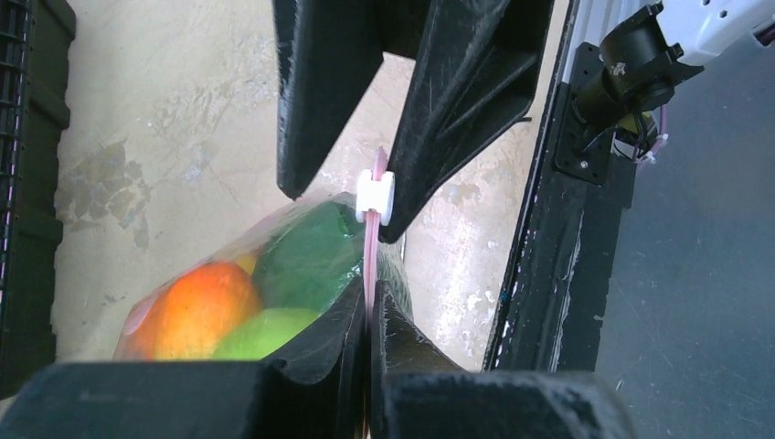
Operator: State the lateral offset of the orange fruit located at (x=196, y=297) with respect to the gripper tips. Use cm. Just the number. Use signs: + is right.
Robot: -9.8
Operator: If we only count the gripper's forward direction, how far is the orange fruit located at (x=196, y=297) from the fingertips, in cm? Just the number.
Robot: 2.9
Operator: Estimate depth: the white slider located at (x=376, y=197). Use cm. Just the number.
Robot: 11.7
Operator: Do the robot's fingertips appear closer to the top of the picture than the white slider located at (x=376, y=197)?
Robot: no
